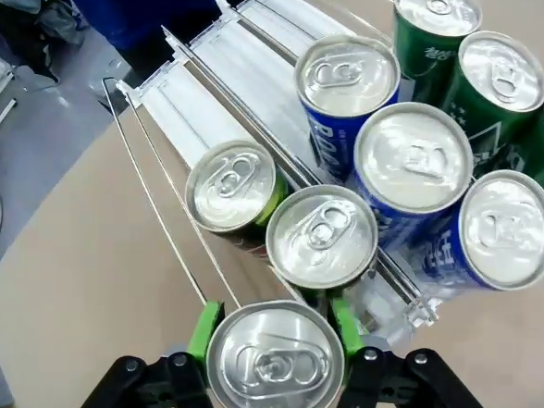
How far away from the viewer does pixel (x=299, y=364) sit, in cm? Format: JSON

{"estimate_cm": 10.3}

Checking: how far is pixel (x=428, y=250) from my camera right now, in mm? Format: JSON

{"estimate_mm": 174}

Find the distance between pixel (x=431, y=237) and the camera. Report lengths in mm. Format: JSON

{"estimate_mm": 165}

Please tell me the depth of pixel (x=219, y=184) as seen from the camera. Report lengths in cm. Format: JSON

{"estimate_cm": 17.0}

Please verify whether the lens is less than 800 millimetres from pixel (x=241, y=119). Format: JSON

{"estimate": true}

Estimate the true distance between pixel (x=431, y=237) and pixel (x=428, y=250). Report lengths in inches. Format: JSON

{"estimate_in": 0.5}

